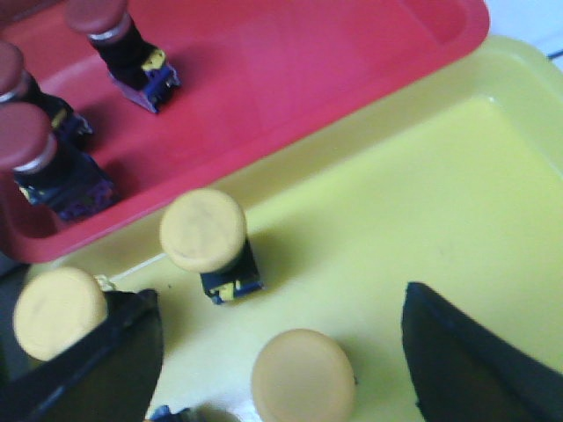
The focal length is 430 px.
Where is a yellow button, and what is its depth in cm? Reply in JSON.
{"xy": [303, 382], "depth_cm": 15.9}
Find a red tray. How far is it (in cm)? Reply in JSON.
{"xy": [273, 69], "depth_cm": 31.5}
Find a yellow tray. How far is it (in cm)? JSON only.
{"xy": [433, 186], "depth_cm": 26.4}
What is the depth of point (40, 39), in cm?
35.5
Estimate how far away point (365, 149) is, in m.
0.279
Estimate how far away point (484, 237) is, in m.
0.248
